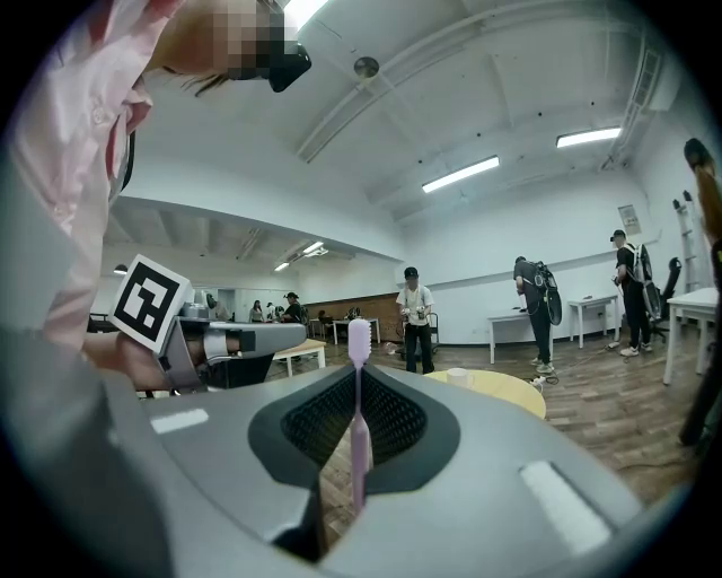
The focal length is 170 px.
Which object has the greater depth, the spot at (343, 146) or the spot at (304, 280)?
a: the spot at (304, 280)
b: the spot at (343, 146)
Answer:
a
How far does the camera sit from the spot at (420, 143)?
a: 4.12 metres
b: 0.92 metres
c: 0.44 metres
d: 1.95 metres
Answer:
d
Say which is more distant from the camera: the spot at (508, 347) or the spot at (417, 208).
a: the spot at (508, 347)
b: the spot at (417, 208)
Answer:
b
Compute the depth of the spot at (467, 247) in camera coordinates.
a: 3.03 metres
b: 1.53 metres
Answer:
a
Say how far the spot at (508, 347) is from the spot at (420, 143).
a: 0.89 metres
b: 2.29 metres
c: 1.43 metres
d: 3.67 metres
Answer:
d
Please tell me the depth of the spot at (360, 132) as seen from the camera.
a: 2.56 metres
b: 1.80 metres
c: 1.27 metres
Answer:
b
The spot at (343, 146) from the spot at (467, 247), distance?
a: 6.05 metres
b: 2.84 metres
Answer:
b
